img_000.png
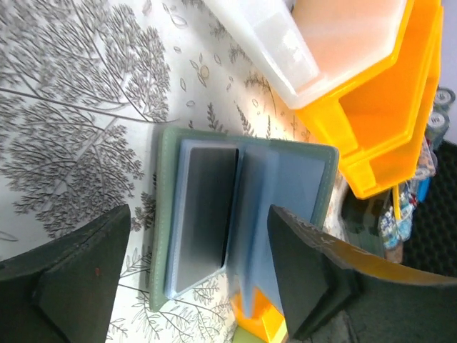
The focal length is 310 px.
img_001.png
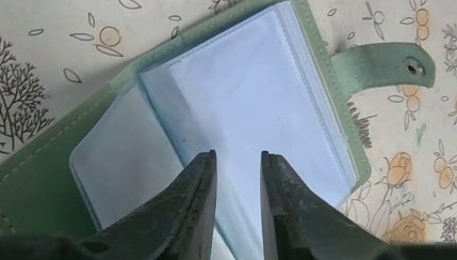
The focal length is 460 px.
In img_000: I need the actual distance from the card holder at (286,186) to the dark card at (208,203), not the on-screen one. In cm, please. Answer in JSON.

{"value_cm": 4.8}

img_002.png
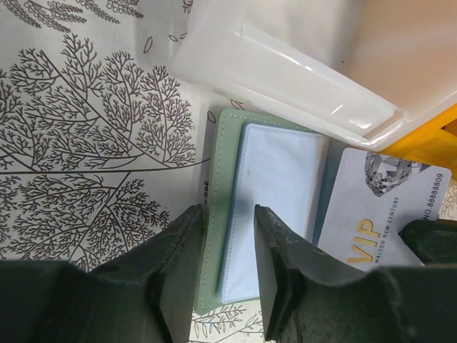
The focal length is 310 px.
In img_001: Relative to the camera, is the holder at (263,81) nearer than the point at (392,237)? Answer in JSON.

{"value": true}

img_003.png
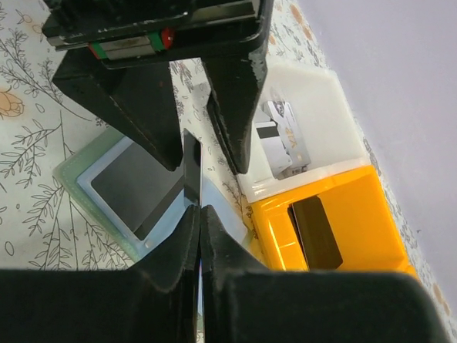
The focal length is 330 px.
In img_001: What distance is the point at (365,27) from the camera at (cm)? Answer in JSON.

{"value_cm": 21.8}

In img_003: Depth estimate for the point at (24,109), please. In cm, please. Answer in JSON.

{"value_cm": 20.1}

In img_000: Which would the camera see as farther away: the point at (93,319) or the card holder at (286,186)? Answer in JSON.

{"value": "card holder at (286,186)"}

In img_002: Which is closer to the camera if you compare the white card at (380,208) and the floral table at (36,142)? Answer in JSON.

{"value": "floral table"}

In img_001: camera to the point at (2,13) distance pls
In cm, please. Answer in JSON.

{"value_cm": 14.9}

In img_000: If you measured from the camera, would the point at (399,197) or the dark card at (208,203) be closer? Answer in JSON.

{"value": "dark card at (208,203)"}

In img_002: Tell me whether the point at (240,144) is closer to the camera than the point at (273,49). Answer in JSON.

{"value": false}

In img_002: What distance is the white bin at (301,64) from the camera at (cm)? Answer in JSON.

{"value_cm": 11.7}

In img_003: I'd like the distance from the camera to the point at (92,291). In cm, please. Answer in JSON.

{"value_cm": 3.2}

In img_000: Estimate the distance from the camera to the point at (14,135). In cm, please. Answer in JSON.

{"value_cm": 10.6}

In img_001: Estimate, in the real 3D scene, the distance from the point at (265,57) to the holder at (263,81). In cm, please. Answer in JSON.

{"value_cm": 1.0}

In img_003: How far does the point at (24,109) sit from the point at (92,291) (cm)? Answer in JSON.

{"value_cm": 21.2}

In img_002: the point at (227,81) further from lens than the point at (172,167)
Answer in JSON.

{"value": false}

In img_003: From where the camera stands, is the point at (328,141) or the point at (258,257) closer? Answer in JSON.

{"value": "point at (258,257)"}

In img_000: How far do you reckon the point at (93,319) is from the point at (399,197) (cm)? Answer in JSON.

{"value_cm": 44.9}

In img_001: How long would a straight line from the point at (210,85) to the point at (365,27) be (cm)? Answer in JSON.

{"value_cm": 9.3}

